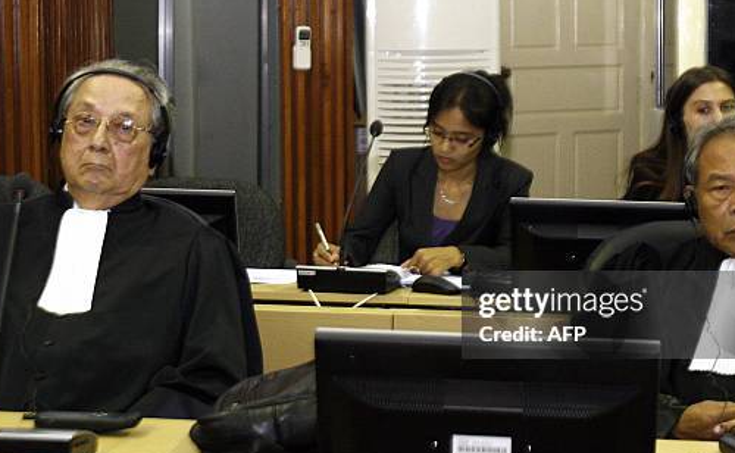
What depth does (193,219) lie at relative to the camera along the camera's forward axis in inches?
117

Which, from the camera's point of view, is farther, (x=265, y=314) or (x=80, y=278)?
(x=265, y=314)

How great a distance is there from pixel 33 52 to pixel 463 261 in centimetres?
196

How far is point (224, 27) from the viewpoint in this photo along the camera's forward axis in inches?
263

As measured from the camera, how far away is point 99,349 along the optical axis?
107 inches

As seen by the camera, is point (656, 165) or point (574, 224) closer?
point (574, 224)

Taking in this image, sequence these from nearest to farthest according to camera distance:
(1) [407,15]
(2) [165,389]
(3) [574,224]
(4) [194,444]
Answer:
1. (4) [194,444]
2. (2) [165,389]
3. (3) [574,224]
4. (1) [407,15]

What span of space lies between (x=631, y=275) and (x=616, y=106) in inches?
171

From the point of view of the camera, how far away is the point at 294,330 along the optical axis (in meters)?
3.48

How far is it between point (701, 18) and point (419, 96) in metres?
1.25

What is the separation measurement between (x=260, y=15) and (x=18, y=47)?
1.66 meters

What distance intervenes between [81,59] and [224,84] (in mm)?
1080

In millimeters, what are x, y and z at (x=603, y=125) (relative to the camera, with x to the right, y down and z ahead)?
(1123, -479, 6688)

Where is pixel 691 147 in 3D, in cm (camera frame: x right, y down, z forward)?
(66, -16, 287)

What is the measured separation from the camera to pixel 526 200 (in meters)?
3.26

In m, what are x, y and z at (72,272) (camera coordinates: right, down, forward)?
(-0.59, 0.09, 2.84)

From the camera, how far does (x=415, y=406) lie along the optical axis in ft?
5.69

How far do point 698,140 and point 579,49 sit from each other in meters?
3.83

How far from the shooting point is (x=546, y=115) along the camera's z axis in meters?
6.51

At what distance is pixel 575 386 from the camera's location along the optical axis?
1.71 meters

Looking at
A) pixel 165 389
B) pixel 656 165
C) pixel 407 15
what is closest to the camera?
pixel 165 389

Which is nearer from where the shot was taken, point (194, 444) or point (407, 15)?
point (194, 444)

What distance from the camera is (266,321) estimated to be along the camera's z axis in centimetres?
350
